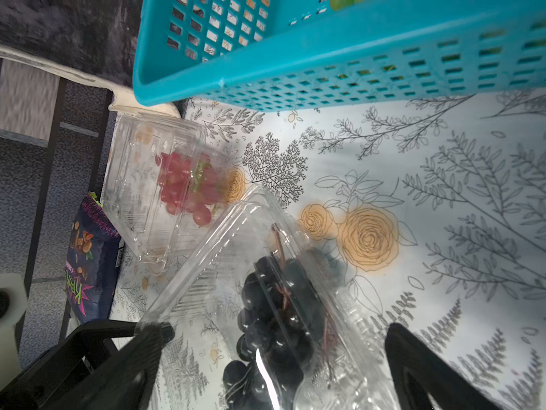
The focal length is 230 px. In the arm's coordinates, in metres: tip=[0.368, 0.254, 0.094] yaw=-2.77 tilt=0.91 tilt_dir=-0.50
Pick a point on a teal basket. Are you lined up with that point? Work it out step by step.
Teal basket: pixel (257, 54)
Going straight down, the gripper lands at: (348, 304)
Gap right in the image: about 0.015 m, ignoring height (the point only appears left of the landing spot because of the viewpoint)
Gap up in the image: about 0.098 m
Image right, in the arm's axes = (cos(yaw), sin(yaw)) = (cos(-2.77), sin(-2.77)) = (-0.932, -0.363)
Image up, in the arm's axes = (-sin(yaw), cos(yaw)) = (0.363, -0.932)
Move = gap right * image right + gap up * image up = 0.015 * (-0.932, -0.363) + 0.098 * (0.363, -0.932) = (0.022, -0.097) m
Target = tip + move = (0.368, 0.254) + (0.022, -0.097) = (0.390, 0.157) m
Distance to move = sqrt(0.022^2 + (-0.097)^2) = 0.099 m
Lined up (within 0.02 m)? 0.099 >= 0.02, so no
